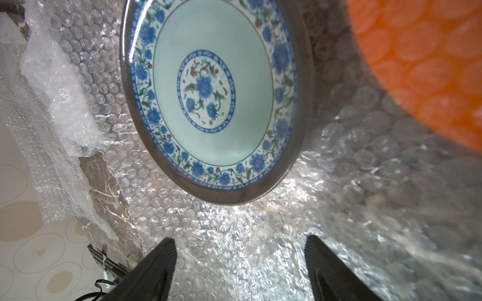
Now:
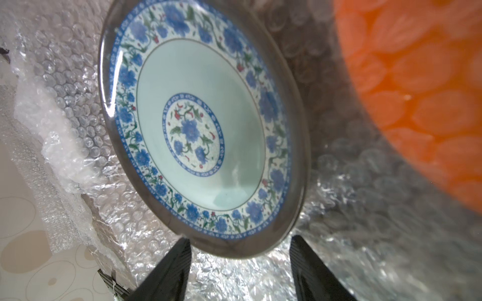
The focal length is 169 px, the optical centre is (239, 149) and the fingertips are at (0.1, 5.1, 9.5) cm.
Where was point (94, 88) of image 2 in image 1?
[110, 45]
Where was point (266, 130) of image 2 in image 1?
[275, 82]
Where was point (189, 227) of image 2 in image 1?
[194, 182]
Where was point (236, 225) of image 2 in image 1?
[239, 177]
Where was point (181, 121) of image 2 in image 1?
[196, 78]
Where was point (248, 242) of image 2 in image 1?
[249, 189]
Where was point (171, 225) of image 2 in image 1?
[177, 180]
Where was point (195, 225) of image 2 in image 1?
[200, 180]
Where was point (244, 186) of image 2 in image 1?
[250, 140]
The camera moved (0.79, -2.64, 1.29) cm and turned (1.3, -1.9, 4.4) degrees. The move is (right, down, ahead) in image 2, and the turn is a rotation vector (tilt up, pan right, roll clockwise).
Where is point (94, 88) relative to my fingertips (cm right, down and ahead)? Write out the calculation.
Match in image 1: (110, 45)
Lens distortion: small, but non-square pixels can throw off triangulation
Depth by eye ≈ 16.1 cm
Right of the camera ≈ -13.9 cm
Down from the camera ≈ -5.4 cm
From the fingertips = (right, down, depth) − fingertips = (-13.9, -5.4, 16.1) − (0.1, 5.1, 9.5) = (-14.0, -10.5, 6.6) cm
Between the fingers? no
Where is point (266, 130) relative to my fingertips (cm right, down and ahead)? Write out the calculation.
Match in image 1: (275, 82)
Lens distortion: small, but non-square pixels can throw off triangulation
Depth by eye ≈ 8.6 cm
Right of the camera = (x − centre x) × depth / focal length = (266 − 239) × 8.6 / 169 = 1.4 cm
Down from the camera = (y − centre y) × depth / focal length = (130 − 149) × 8.6 / 169 = -1.0 cm
From the fingertips = (right, down, depth) − fingertips = (1.4, -1.0, 8.6) − (0.1, 5.1, 9.5) = (1.3, -6.1, -0.9) cm
Between the fingers? no
